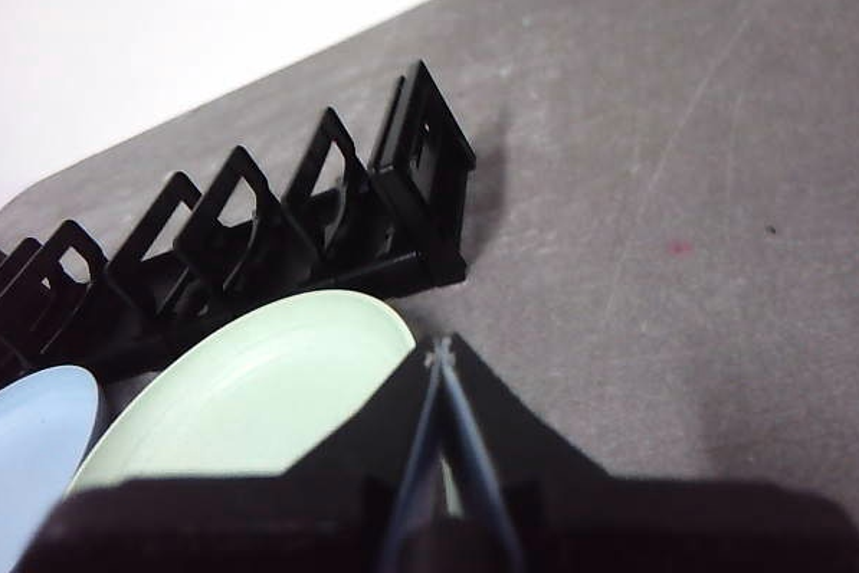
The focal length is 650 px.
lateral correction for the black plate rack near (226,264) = Left.
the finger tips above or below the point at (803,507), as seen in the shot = Above.
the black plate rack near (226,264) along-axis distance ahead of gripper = 0.25 m.
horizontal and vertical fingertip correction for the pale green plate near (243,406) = Left: 0.11 m, then down: 0.15 m.
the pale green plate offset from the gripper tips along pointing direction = 0.18 m.
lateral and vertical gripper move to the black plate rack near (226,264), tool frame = Left: 0.13 m, then down: 0.10 m.
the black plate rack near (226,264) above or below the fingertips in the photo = Above.
